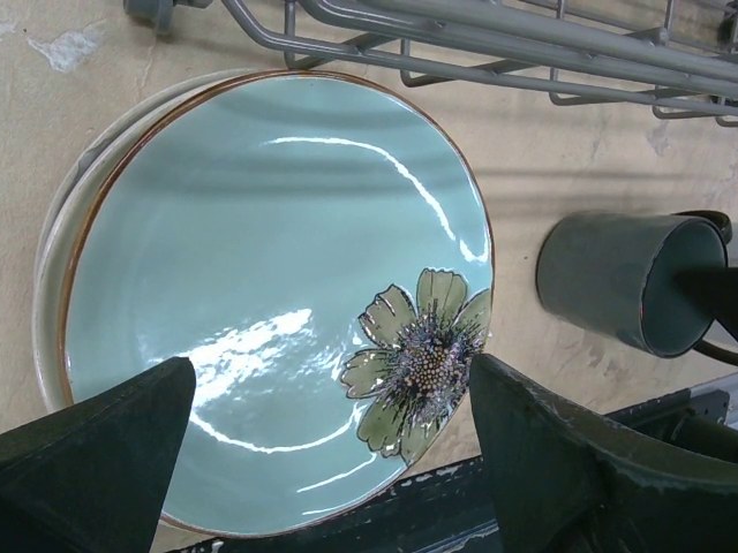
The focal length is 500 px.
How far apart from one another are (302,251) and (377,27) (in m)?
0.118

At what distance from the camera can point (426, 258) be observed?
0.824 feet

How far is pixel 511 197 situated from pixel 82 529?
12.32 inches

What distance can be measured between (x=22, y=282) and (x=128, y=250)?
74mm

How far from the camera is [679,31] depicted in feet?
1.312

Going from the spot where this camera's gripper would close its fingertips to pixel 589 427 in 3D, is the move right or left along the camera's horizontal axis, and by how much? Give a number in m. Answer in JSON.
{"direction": "right", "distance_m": 0.051}

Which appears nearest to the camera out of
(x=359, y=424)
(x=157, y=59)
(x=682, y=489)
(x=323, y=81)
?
(x=682, y=489)

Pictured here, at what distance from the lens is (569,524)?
0.081 m

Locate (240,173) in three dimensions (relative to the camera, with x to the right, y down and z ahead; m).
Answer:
(-0.050, -0.040, 0.190)

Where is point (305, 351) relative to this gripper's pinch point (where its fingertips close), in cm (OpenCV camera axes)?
(-1.8, 0.8, 7.8)

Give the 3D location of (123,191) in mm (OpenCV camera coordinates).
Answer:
(-81, -28, 162)

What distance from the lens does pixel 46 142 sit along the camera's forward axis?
7.85 inches

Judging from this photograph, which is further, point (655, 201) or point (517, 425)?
point (655, 201)

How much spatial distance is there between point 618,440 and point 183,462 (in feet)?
0.545

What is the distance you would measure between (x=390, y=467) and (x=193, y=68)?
213 mm

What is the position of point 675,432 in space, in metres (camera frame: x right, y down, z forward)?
(0.309, 0.158, 0.501)

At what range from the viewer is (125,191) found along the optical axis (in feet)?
0.531

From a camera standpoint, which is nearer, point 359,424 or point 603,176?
point 359,424

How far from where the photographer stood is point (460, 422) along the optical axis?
1.185ft

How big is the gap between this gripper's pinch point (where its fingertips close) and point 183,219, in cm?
8.2

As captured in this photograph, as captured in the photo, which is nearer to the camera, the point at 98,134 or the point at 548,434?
the point at 548,434

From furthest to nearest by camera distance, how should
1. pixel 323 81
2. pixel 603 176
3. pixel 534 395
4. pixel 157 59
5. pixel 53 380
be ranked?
1. pixel 603 176
2. pixel 157 59
3. pixel 323 81
4. pixel 53 380
5. pixel 534 395

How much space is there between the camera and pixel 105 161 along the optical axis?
166mm

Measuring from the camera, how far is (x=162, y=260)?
0.180m

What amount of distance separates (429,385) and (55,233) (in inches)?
7.26

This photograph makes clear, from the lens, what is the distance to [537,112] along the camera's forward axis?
1.117 ft

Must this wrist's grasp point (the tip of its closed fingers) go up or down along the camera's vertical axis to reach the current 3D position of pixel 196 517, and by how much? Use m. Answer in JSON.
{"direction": "down", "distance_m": 0.069}
